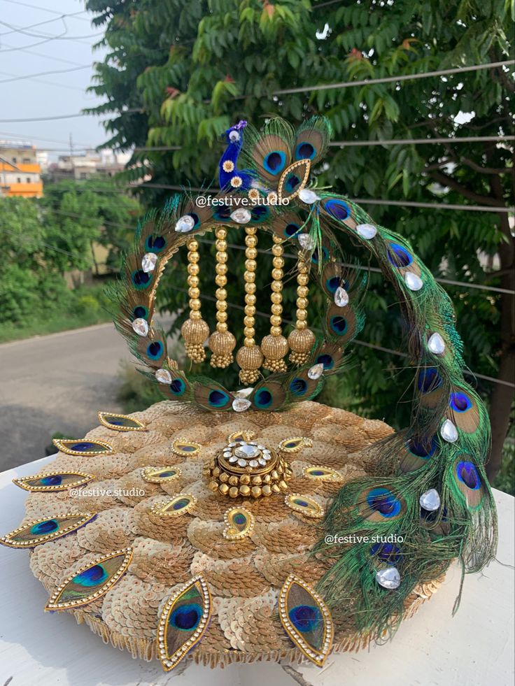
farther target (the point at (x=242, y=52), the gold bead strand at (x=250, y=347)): the point at (x=242, y=52)
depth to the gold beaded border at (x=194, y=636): 478 millimetres
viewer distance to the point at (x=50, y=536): 539 millimetres
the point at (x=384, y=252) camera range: 560 millimetres
